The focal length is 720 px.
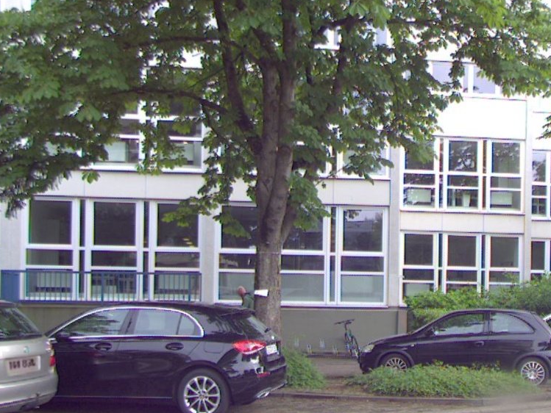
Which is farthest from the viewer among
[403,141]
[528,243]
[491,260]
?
[528,243]

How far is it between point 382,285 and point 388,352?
852 centimetres

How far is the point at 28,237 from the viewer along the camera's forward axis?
21.8m

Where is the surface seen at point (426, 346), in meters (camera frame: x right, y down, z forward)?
(2.81, 2.49, 13.10)

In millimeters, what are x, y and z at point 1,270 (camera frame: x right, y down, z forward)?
(-7233, 1683, 19674)

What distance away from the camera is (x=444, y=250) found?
3446 centimetres

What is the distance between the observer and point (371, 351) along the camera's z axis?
13402mm

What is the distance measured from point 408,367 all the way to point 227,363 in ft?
12.5

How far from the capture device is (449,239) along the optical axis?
3450 cm

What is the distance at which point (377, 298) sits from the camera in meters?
21.6

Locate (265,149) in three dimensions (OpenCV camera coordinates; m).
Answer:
(-0.14, -0.90, 12.36)

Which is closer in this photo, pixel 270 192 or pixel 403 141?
pixel 270 192

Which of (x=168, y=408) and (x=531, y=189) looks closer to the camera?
(x=168, y=408)

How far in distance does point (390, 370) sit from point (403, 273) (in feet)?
74.8

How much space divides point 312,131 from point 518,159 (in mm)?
20751

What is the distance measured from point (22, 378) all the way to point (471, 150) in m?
24.4

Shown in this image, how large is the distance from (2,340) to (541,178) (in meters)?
27.8

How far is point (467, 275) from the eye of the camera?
2900cm

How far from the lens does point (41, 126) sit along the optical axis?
12.4 metres

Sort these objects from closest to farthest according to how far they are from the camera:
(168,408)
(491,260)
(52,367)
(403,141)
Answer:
(52,367), (168,408), (403,141), (491,260)

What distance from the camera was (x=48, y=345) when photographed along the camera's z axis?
861cm

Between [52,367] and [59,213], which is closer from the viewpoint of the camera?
[52,367]

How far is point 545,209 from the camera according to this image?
1232 inches
